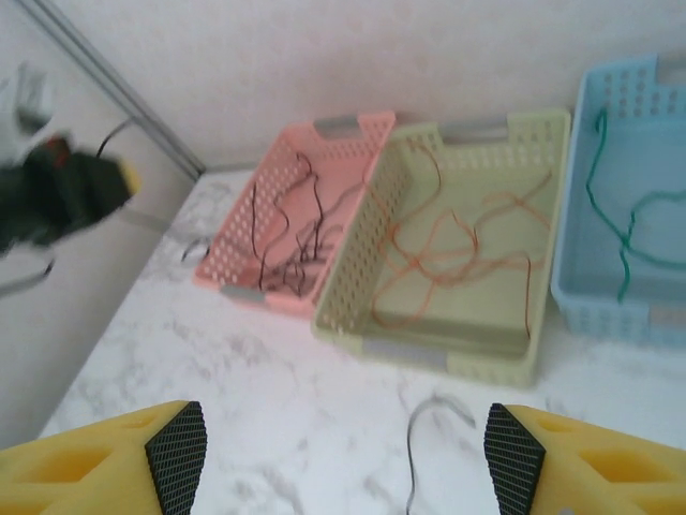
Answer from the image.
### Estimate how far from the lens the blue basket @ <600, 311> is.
318 millimetres

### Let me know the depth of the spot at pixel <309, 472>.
427 millimetres

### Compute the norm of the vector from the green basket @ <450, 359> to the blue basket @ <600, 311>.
118 millimetres

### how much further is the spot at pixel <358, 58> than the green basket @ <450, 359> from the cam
218 millimetres

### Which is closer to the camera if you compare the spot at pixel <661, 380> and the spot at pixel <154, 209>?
The spot at pixel <661, 380>

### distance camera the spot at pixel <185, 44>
637 millimetres

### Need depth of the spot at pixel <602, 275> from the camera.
403 millimetres

